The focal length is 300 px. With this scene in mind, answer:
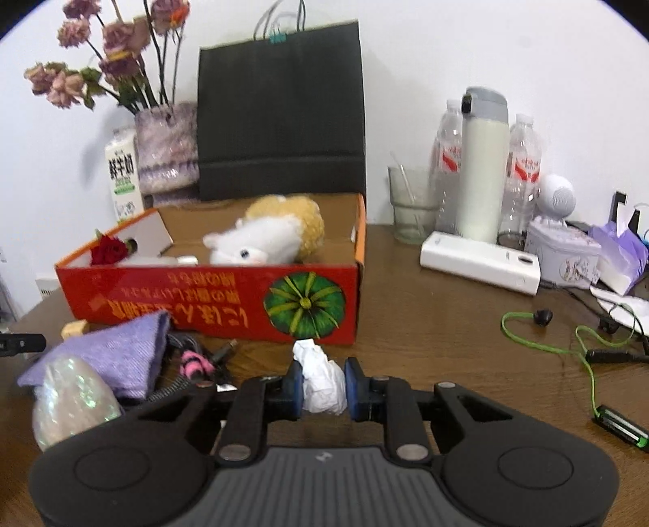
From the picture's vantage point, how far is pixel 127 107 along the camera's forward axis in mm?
364

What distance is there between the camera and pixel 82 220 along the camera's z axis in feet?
2.063

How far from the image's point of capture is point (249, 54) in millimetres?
330

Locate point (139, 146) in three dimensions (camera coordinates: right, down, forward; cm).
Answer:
(-31.4, -24.7, 39.4)

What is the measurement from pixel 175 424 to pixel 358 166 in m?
0.382

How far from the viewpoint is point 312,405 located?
0.111 meters

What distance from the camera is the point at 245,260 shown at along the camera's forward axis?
237 mm

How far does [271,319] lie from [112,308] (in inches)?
6.73

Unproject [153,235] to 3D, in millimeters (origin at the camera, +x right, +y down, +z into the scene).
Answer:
(-270, -89, 413)

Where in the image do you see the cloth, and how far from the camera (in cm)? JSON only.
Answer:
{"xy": [110, 357], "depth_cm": 18.4}

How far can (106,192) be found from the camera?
579mm

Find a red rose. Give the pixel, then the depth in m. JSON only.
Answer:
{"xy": [108, 249], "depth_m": 0.293}

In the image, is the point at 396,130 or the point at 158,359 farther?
the point at 396,130

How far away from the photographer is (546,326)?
24.1cm

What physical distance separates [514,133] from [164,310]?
1.861 feet

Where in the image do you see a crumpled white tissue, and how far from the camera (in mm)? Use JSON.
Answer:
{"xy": [321, 381], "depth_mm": 114}

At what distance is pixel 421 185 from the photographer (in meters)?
0.374

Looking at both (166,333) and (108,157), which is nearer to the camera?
(166,333)

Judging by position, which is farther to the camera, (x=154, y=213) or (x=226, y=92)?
(x=154, y=213)

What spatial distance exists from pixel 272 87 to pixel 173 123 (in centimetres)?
17.1

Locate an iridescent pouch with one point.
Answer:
[73, 401]
